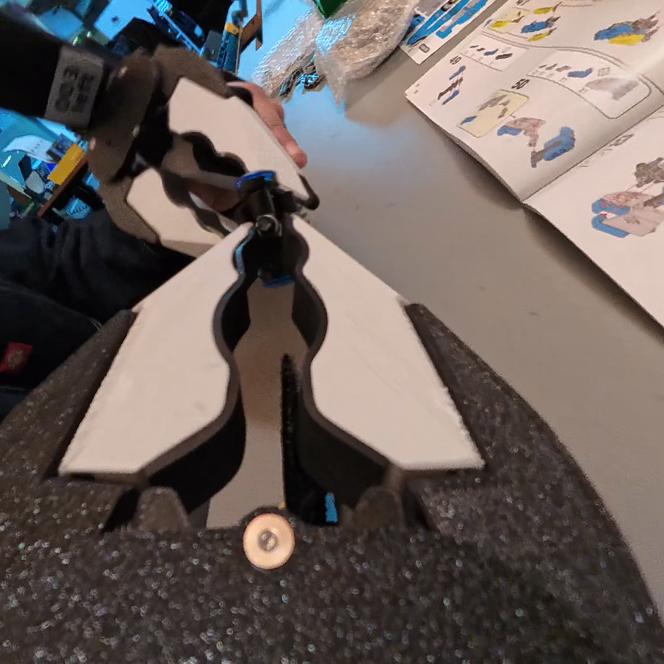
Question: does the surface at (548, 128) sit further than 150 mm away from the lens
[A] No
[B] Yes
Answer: [B] Yes

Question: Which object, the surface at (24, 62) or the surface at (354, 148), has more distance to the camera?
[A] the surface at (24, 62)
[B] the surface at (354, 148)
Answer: [B] the surface at (354, 148)

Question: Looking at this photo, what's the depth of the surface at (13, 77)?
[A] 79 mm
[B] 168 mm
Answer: [B] 168 mm

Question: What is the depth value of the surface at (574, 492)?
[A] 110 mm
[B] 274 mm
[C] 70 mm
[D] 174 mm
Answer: [C] 70 mm

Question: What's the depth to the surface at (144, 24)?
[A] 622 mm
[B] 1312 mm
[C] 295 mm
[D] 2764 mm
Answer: [D] 2764 mm

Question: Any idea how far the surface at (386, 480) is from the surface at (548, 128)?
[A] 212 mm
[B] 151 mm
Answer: [A] 212 mm

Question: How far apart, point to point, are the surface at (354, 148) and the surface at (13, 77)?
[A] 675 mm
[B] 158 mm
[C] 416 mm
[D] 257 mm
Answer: [D] 257 mm

